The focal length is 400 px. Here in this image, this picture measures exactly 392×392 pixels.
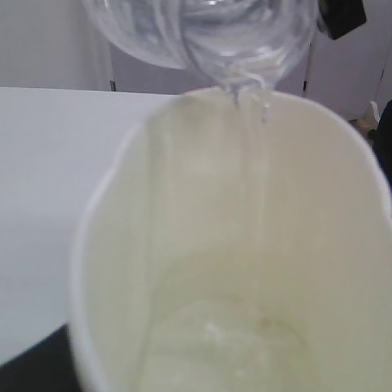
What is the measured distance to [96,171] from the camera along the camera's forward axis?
383mm

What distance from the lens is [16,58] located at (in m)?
0.954

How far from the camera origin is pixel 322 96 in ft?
5.833

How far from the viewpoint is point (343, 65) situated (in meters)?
1.698

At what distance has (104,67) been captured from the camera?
1451 mm

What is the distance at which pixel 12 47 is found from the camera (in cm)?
93.5

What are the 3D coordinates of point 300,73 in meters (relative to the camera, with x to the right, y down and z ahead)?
(0.441, -0.517, 1.655)

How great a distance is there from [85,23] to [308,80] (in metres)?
0.930

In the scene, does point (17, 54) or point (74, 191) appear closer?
point (74, 191)

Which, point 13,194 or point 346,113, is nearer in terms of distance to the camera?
point 13,194

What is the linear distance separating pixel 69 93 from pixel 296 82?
4.404 feet

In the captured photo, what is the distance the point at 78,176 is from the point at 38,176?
35mm

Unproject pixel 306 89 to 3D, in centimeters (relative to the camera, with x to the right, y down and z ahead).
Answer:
(48.3, -46.2, 171.8)

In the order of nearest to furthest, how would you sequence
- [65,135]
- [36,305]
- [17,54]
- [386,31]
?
[36,305]
[65,135]
[17,54]
[386,31]

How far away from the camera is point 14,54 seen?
94.9 cm

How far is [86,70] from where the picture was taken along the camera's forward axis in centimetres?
131.7

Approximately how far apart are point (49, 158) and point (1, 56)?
0.639 metres
